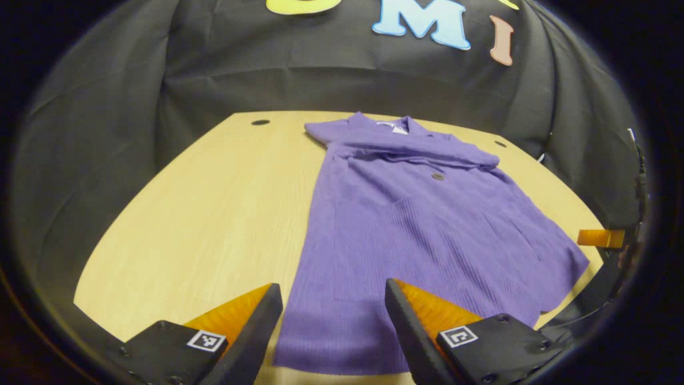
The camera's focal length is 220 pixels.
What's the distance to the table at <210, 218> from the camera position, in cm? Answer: approx. 25.3 cm
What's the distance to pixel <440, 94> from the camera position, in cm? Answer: approx. 72.6 cm
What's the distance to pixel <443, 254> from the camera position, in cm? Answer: approx. 22.1 cm
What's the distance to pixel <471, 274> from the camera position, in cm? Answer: approx. 19.2 cm
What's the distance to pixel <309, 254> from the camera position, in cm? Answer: approx. 21.8 cm
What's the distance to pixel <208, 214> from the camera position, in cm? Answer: approx. 26.0 cm
